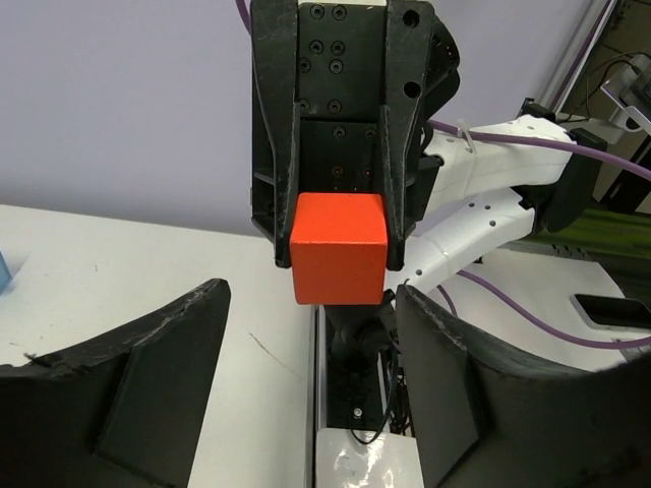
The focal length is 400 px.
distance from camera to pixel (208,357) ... 12.7 centimeters
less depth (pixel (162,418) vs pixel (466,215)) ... pixel (162,418)
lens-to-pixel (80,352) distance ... 8.1 centimeters
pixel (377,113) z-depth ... 18.8 centimeters
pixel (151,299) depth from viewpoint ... 57.6 centimeters
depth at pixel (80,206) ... 72.9 centimeters
